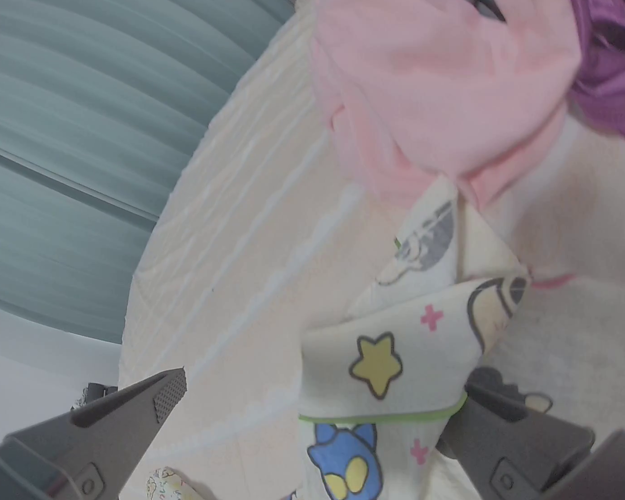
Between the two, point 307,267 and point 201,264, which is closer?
point 307,267

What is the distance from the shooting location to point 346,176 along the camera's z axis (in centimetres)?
15.2

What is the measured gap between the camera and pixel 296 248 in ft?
0.537

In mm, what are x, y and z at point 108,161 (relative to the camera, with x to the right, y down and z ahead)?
(-1056, -478, 908)

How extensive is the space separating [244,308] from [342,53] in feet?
0.619

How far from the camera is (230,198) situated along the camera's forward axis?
0.298m

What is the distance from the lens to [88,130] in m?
0.770

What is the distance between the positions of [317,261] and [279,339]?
5.6 cm

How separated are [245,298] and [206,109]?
115.7 cm

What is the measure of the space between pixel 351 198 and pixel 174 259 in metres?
0.421

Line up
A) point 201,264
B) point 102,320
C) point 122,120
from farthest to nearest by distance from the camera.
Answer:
point 102,320
point 122,120
point 201,264

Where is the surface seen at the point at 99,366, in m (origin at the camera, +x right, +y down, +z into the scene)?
(-1.923, 1.075, 1.471)

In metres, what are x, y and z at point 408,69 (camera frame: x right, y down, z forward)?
(0.043, -0.078, 0.083)

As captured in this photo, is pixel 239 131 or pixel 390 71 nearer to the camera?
pixel 390 71

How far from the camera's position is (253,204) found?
23.9cm

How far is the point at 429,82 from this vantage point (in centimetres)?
8.0

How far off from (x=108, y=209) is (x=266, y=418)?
151.6cm

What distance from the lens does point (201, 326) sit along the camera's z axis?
0.773 feet

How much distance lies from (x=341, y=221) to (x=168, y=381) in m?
0.121

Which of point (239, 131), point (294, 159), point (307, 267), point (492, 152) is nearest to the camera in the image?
point (492, 152)

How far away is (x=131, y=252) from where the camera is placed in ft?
4.128

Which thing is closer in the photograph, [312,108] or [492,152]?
[492,152]

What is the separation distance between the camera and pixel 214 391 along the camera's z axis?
177 mm
